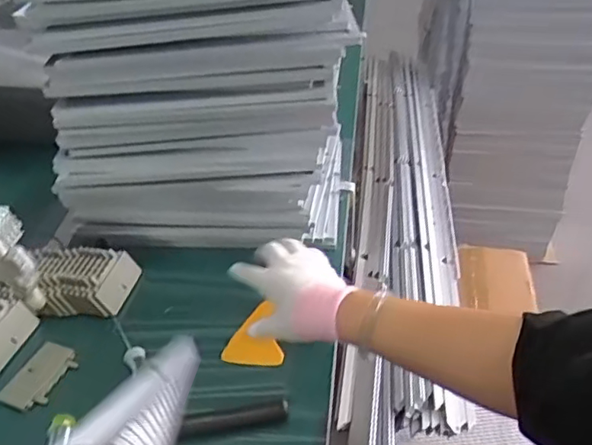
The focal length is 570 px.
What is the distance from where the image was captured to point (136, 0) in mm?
606

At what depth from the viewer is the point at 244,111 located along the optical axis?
677mm

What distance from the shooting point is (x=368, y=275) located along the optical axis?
97.3cm

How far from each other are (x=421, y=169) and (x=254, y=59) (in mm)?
664

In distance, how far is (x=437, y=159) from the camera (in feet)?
4.224

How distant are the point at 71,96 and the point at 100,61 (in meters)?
0.059

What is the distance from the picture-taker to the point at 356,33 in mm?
643

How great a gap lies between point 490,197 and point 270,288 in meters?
1.201

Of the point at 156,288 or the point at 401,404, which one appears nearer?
the point at 401,404

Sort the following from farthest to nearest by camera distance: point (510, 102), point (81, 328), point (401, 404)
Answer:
1. point (510, 102)
2. point (401, 404)
3. point (81, 328)

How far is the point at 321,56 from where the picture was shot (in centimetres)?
64.9

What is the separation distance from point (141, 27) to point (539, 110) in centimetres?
116.5

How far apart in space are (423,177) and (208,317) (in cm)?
57.6

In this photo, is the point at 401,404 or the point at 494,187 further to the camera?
the point at 494,187

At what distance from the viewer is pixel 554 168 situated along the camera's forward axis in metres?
1.590

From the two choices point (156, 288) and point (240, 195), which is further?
point (156, 288)

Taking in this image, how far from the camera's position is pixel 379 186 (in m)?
1.138

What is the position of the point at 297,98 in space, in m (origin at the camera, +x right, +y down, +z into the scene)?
(0.002, -0.144, 0.667)

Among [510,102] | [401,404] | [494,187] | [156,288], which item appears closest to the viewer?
[401,404]

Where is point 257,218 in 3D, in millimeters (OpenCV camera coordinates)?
(-52, -5, 756)

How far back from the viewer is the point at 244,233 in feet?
2.569

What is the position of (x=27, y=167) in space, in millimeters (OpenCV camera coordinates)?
(-559, -114, 1180)

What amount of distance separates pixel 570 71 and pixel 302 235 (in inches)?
39.74
